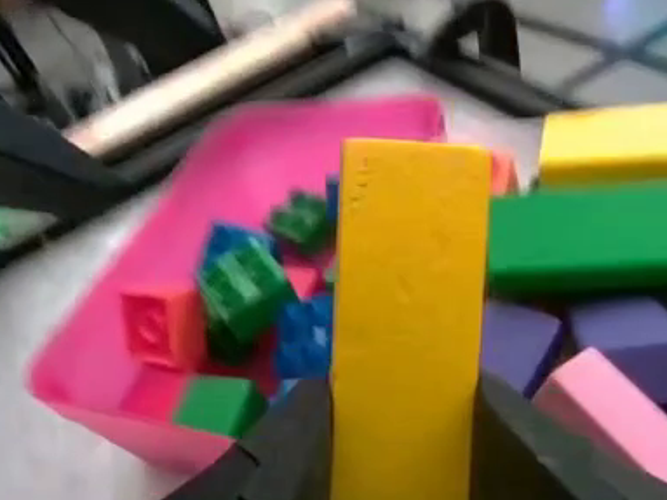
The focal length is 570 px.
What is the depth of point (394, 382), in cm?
9.7
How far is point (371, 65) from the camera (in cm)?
44.1
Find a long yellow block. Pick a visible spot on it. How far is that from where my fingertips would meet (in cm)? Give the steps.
Where the fingertips would meet: at (393, 401), depth ≈ 10.9 cm
Long yellow block: at (404, 354), depth ≈ 9.7 cm
Ahead = object depth - fingertip depth = 9.7 - 10.9 = -1.2 cm
Right of the fingertips ≈ 0.1 cm
Down from the fingertips ≈ -1.0 cm
Distance = √(ahead² + right² + down²) = √((-1.2)² + 0.1² + (-1.0)²) = 1.6 cm
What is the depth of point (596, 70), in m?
1.892
